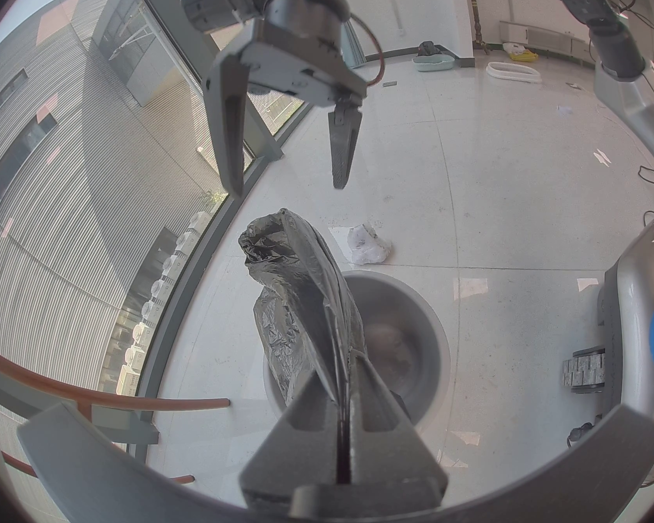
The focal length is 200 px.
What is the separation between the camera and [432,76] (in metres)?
1.120

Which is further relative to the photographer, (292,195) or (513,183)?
(292,195)

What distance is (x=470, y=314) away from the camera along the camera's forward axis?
15.04 inches

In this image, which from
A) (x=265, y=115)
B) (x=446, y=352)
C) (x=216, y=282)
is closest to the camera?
(x=446, y=352)

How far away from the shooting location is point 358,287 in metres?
0.285

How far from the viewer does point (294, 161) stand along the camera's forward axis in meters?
1.018

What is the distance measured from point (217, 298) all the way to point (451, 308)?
2.476ft

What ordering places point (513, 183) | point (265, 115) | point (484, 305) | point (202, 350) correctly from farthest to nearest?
point (265, 115)
point (202, 350)
point (513, 183)
point (484, 305)

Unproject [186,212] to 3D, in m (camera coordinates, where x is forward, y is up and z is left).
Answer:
(0.800, 0.214, 0.642)

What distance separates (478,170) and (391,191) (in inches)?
12.90

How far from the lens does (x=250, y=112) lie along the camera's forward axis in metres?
0.858

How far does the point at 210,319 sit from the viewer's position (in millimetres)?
670

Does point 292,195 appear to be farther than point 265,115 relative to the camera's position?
No

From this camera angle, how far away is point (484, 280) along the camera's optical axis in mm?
401

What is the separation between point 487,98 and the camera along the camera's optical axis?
0.749 meters

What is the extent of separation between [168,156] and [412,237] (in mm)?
1017

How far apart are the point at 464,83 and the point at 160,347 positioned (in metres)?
2.267

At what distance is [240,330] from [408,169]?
79.9 centimetres

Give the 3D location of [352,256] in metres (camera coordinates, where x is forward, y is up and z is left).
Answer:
(0.552, 0.014, -0.069)

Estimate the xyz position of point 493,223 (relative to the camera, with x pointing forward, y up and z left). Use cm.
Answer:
(45.0, 9.9, -46.0)

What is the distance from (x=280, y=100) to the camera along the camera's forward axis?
1266 mm

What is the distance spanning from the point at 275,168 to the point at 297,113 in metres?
0.717

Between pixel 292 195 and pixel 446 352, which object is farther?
pixel 292 195
